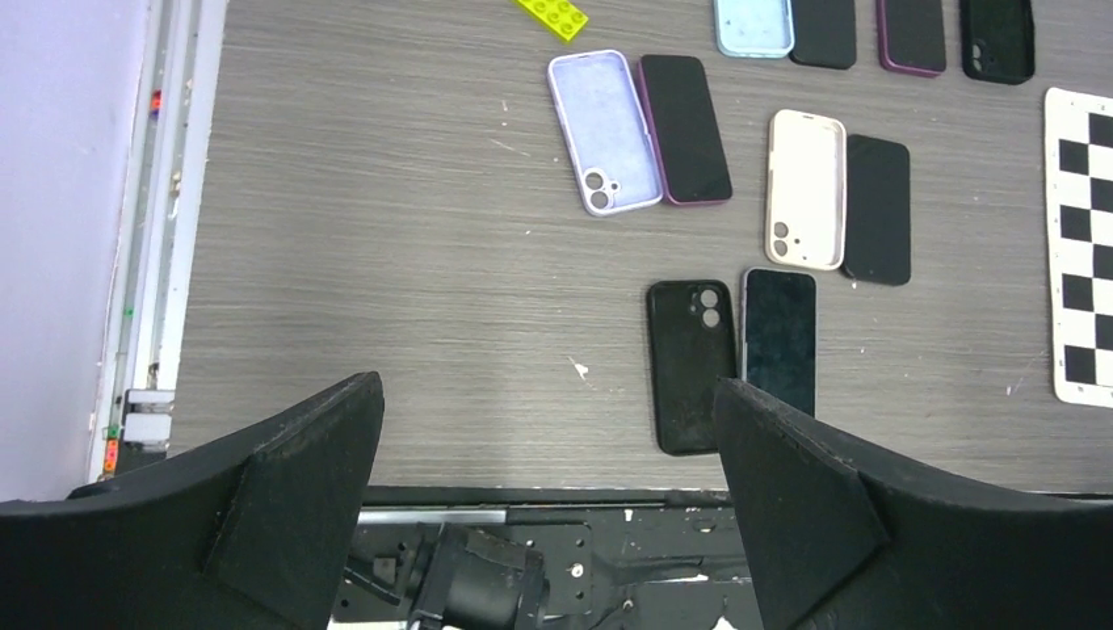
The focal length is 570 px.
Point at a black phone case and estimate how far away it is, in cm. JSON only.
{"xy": [693, 355], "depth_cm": 50.2}
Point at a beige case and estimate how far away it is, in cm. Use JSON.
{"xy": [805, 206], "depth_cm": 53.8}
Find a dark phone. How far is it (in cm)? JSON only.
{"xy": [878, 160], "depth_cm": 55.5}
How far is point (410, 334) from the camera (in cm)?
47.0
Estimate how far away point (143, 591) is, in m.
0.063
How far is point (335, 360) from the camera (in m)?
0.459
